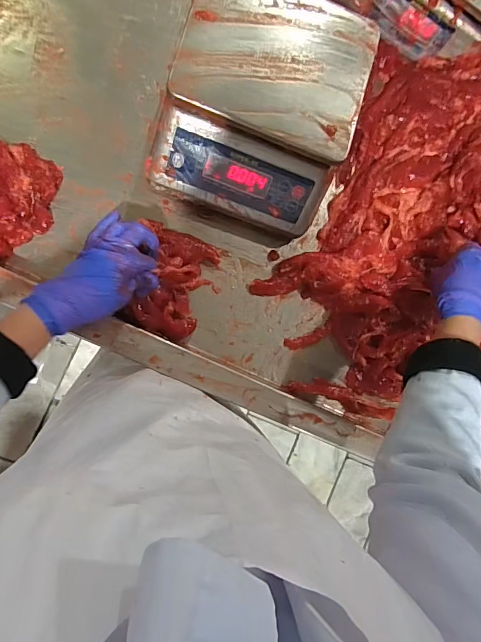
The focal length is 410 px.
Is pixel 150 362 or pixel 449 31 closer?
pixel 150 362

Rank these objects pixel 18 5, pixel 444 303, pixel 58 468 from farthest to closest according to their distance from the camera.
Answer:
pixel 18 5, pixel 444 303, pixel 58 468

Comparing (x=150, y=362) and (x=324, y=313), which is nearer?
(x=150, y=362)

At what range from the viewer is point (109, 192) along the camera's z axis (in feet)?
1.779

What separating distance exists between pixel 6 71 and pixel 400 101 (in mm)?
541

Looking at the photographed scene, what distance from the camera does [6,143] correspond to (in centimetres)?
50.3

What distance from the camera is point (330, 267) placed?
581 millimetres

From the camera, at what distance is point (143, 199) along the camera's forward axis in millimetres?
549

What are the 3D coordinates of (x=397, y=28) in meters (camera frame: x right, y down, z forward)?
(0.224, -0.418, 0.599)

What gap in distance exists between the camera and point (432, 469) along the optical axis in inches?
14.56

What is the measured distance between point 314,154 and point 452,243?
224mm

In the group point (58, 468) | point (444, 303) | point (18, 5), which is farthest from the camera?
point (18, 5)

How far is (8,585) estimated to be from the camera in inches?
6.16

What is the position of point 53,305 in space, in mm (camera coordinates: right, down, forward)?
(-185, -14, 398)

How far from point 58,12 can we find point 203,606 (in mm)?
692

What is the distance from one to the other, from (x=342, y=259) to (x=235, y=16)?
0.320m

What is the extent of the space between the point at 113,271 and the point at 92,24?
0.374m

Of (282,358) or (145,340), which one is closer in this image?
(145,340)

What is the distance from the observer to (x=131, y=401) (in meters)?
0.367

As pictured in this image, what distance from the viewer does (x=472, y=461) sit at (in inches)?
15.09

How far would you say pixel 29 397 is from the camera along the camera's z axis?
1198 mm

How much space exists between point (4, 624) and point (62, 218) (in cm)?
47.2

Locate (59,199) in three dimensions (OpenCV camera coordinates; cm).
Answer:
(-23.3, -15.4, 52.2)
